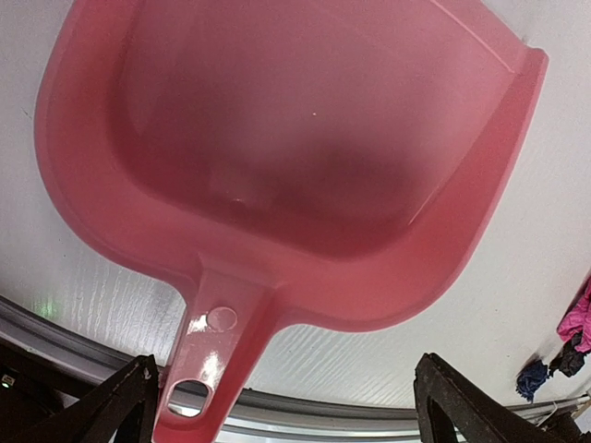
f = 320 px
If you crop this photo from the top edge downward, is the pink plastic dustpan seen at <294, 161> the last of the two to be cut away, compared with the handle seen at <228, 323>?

No

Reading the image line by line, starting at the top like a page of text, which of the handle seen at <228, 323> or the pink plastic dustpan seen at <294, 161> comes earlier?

The pink plastic dustpan

